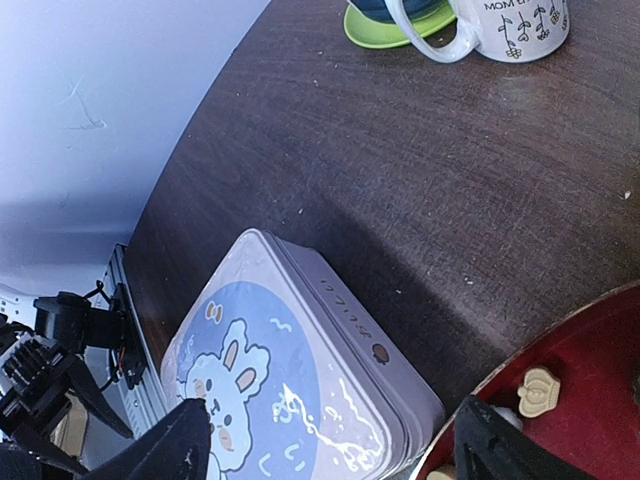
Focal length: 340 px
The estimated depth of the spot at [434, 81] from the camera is 9.7 in.
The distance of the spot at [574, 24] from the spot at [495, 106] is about 4.2 in.
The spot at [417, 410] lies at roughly 6.0 in from the camera.
